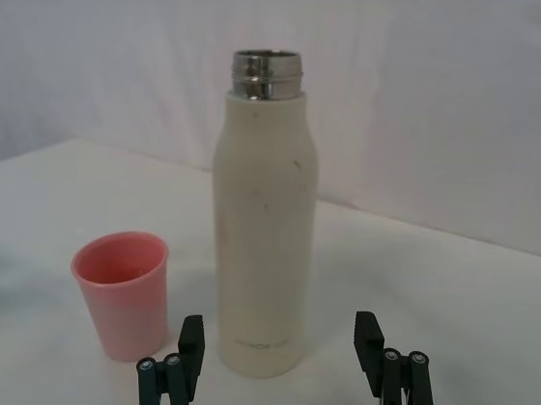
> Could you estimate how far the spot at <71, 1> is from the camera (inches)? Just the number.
24
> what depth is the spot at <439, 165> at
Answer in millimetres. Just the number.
450
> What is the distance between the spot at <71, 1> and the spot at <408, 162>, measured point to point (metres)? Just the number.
0.59
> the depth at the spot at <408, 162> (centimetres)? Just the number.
47
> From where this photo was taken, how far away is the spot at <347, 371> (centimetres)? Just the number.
29
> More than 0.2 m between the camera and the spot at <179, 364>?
No.
